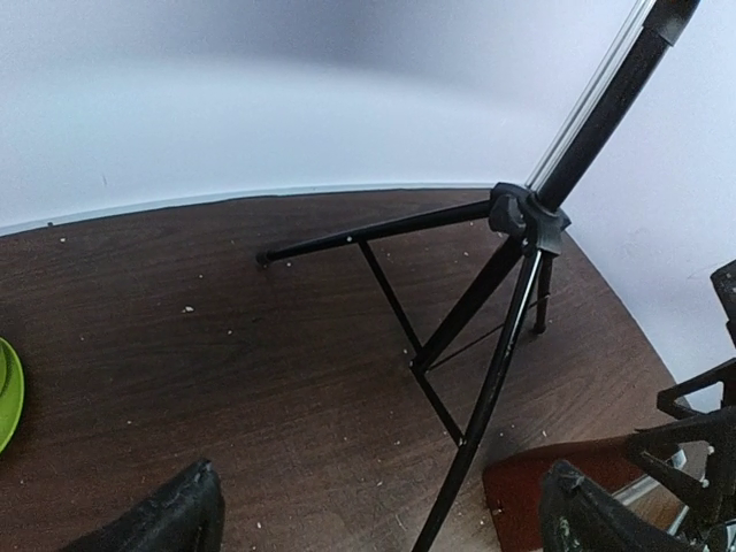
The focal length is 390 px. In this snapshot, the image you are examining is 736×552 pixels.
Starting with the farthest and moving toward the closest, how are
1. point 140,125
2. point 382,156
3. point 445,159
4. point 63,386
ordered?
point 445,159 → point 382,156 → point 140,125 → point 63,386

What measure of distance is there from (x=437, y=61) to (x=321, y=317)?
0.411 metres

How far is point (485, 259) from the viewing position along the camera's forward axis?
0.609m

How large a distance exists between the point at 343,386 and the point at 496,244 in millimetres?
391

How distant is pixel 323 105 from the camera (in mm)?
497

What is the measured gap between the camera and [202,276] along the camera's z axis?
42.6cm

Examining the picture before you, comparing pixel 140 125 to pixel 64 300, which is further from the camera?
pixel 140 125

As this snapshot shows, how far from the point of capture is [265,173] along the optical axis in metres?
0.542

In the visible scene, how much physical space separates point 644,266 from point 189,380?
831 mm

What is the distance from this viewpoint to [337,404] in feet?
1.255

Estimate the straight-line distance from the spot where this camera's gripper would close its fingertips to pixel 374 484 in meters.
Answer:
0.281

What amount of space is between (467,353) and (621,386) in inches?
11.55

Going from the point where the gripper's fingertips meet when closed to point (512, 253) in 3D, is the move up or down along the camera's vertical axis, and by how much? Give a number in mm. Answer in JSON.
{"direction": "up", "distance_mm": 78}

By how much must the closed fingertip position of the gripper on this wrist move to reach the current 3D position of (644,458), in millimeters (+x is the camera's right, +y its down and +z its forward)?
(164, 52, 91)

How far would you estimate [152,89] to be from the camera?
14.35 inches

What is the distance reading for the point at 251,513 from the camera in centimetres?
28.7

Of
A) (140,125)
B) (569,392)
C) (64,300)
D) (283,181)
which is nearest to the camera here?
(64,300)

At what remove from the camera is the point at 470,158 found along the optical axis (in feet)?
2.348

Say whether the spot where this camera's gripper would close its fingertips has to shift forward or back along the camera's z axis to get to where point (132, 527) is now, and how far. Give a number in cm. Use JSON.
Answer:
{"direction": "back", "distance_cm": 3.6}

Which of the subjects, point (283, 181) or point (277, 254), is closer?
point (277, 254)

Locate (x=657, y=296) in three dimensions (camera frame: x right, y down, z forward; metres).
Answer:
(0.582, 0.017, 0.664)

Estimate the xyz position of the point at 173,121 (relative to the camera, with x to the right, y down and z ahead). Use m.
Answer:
(-0.258, -0.210, 0.411)

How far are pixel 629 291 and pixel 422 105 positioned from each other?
56.0 centimetres

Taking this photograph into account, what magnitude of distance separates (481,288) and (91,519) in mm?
394

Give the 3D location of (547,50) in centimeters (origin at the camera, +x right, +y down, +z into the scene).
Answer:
(30.6, -42.7, 56.1)

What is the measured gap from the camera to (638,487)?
0.225m
